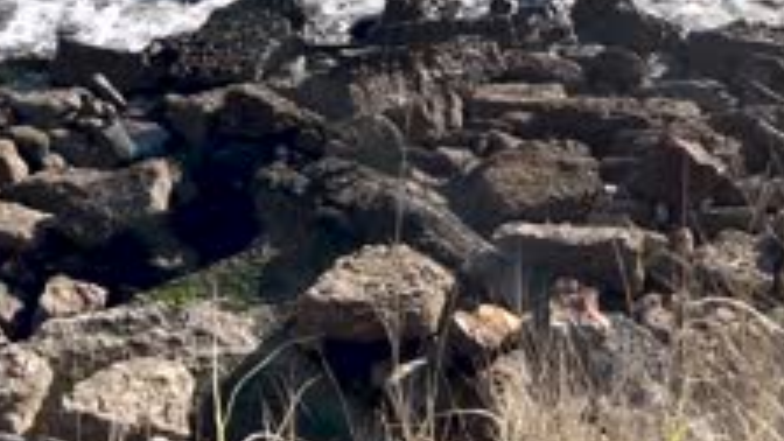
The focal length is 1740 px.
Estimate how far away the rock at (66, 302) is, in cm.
779.7
